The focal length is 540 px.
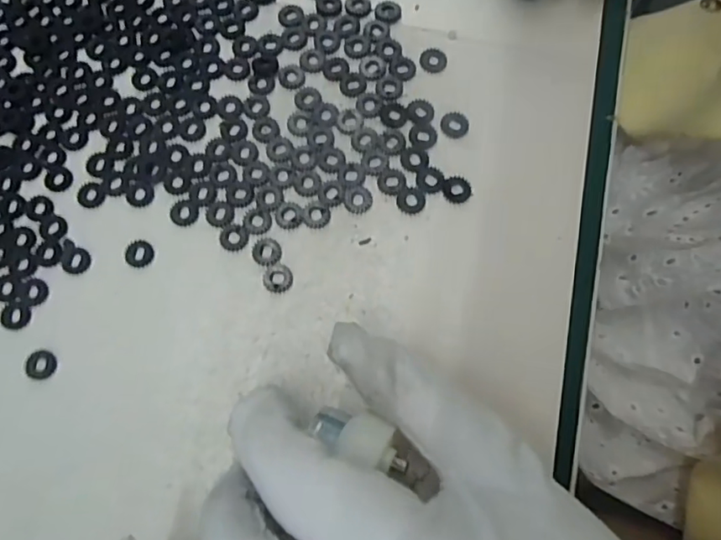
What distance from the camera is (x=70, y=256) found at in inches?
7.86

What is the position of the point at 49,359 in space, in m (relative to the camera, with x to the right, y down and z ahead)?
(-0.111, 0.032, 0.189)

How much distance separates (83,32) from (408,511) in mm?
222

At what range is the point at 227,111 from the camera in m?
0.214

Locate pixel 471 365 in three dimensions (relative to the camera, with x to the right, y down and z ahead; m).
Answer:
(0.038, 0.033, 0.188)

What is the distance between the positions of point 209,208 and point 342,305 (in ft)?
0.207

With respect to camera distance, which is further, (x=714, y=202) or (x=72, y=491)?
(x=714, y=202)

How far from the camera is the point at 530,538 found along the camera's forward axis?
13.6cm

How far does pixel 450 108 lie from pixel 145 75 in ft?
0.406

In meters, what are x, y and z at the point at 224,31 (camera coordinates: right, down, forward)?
(-0.057, -0.099, 0.224)

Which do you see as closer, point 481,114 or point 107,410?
point 107,410

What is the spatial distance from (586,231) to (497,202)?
0.117 feet

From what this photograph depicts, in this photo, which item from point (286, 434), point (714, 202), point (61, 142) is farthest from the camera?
point (714, 202)

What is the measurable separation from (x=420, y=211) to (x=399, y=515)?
4.25 inches

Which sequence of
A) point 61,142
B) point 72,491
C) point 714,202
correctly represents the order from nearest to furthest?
point 72,491
point 61,142
point 714,202

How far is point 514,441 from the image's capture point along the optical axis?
16.1 cm

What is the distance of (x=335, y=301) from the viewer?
0.197m

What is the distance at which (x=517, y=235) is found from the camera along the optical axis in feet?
0.668

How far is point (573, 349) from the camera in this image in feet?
0.636

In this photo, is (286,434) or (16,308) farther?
(16,308)

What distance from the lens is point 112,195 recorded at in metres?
0.206

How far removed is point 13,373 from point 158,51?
0.137m

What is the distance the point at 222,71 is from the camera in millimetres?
220
